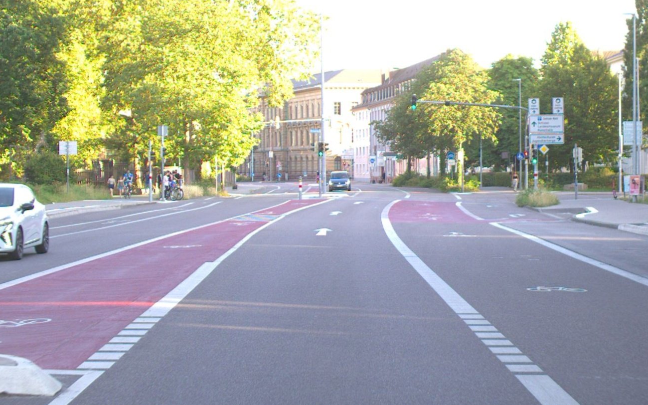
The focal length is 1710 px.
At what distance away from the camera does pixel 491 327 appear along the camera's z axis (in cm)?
1706

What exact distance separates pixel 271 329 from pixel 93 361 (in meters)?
3.17

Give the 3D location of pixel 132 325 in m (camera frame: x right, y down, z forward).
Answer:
(-1.92, 1.22, 17.18)

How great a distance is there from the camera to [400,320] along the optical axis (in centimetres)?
1788

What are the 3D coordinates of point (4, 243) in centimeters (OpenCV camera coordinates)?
(-585, 74, 3146)

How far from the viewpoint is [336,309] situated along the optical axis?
19361 mm

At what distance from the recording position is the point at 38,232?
106ft

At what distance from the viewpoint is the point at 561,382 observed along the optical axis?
41.4 feet

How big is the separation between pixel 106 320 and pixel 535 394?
6983 millimetres

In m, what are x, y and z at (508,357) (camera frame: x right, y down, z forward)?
(1.55, 1.30, 14.34)

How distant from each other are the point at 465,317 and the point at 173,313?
10.4 feet

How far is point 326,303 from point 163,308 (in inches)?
83.0

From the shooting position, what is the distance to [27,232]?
32007 millimetres

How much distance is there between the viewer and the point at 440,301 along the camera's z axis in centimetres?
2056

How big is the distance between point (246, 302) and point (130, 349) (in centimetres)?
553

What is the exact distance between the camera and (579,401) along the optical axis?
11.6 m

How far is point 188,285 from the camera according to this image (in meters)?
23.0
